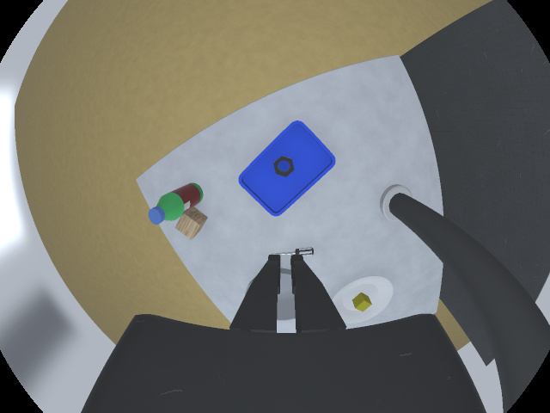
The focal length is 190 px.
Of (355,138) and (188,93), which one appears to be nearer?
(355,138)

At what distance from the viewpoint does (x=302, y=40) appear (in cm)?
81.9

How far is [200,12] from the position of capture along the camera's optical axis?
0.751 m

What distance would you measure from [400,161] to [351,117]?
0.520 ft

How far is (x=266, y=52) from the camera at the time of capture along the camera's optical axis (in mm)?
859

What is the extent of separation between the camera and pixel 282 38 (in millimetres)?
821

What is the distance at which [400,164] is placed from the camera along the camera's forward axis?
38.5 cm

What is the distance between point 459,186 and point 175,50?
1589 mm

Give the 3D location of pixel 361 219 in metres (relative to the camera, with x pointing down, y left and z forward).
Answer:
(0.032, -0.209, 0.434)

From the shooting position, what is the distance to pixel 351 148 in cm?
38.5

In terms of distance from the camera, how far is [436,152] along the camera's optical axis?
1.359ft

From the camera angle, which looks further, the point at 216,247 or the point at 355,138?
the point at 216,247

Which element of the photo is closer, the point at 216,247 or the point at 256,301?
the point at 256,301

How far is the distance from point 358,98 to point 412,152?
186mm

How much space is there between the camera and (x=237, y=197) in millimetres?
436

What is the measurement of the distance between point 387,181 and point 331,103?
21.9 centimetres

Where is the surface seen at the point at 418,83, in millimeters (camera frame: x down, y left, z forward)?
(-333, -392, 345)
